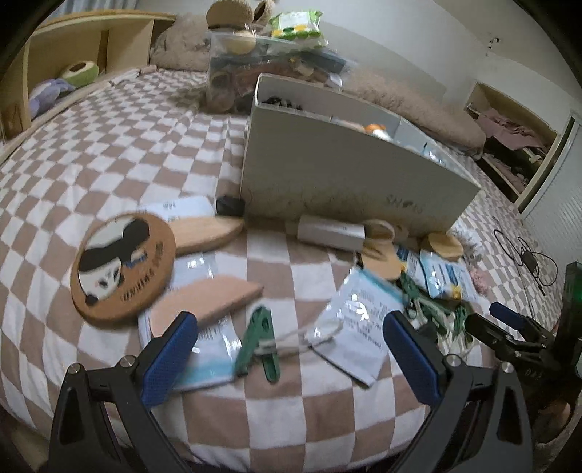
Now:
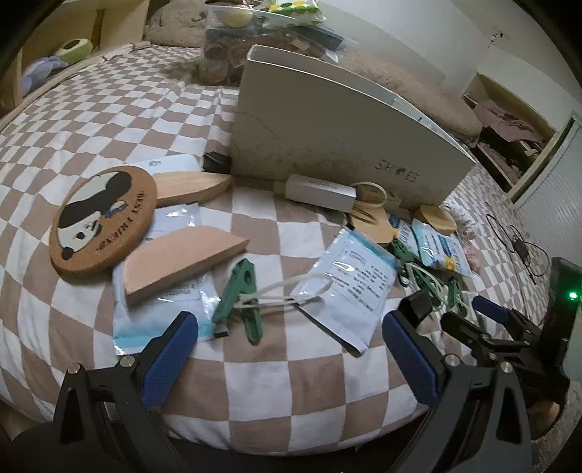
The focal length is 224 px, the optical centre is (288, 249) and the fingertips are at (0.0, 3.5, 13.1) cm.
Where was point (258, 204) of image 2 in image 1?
[272, 247]
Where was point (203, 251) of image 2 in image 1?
[222, 298]
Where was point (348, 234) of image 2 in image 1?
[358, 272]
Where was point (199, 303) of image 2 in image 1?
[221, 346]
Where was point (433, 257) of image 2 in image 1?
[439, 287]
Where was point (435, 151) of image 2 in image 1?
[440, 183]
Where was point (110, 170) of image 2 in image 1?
[126, 215]
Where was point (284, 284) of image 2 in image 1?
[299, 332]
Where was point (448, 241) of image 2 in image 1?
[455, 269]
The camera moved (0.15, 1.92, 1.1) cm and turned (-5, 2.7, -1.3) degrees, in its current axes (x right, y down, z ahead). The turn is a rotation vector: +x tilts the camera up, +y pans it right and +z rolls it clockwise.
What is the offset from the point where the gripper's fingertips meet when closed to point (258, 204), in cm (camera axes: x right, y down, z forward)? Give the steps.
Match in image 1: (272, 247)
Lens distortion: small
Corrected for the turn = (272, 247) rotated by (5, -2.7, 1.3) degrees = (262, 227)
Parallax in y = 227 − 204 = 23 px
Pixels from centre = 227 − 249 = -22 px
Depth = (focal length × move down − pixels from centre × move ahead) / parallax = (224 × 1.92 − (-22) × 1.1) / 23 = (430.08 − (-24.2)) / 23 = 454.28 / 23 = 19.8 cm
Right of the camera ≈ -2.7 cm
Down from the camera ≈ -4.1 cm
From the fingertips = (right, down, depth) − fingertips = (-2.7, -4.1, 19.8) − (0.0, 3.5, 13.1) = (-2.7, -7.6, 6.7) cm
Between the fingers? no
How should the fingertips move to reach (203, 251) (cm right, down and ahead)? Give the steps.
Match in image 1: (222, 298)
Lens distortion: too large to triangulate
Depth ≈ 12.5 cm
Right of the camera ≈ -5.0 cm
Down from the camera ≈ 0.1 cm
From the fingertips = (right, down, depth) − fingertips = (-5.0, 0.1, 12.5) − (0.0, 3.5, 13.1) = (-5.0, -3.4, -0.6) cm
Between the fingers? no
